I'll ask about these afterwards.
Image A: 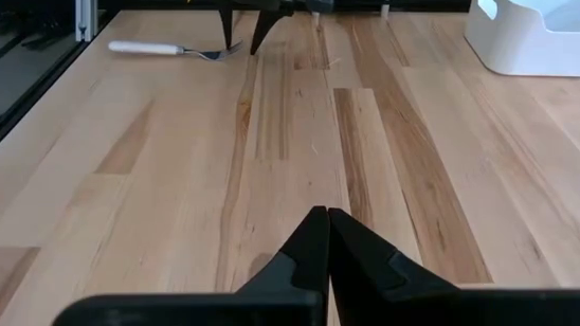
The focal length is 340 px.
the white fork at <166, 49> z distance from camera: 43.0 centimeters.
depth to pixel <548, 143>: 31.7 centimeters.
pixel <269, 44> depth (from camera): 45.8 centimeters.
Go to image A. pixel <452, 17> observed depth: 52.2 centimeters.
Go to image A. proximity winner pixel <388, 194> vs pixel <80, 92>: Pixel <388, 194>.
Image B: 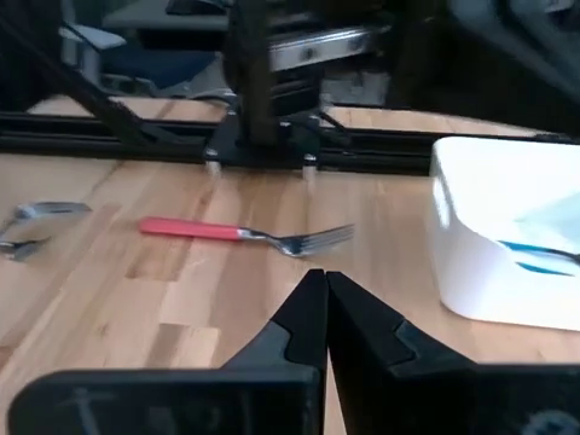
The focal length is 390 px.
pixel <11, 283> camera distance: 30.7 centimeters.
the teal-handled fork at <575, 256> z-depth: 33.2 centimeters.
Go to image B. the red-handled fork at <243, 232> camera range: 34.7 centimeters.
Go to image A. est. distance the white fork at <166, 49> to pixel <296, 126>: 21.4 centimeters.
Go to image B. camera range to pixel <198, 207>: 38.9 centimeters.
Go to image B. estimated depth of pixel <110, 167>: 44.7 centimeters.
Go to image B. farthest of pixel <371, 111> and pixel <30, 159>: Pixel <371, 111>.
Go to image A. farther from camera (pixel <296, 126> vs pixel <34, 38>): Pixel <34, 38>.
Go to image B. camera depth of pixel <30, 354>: 25.8 centimeters.
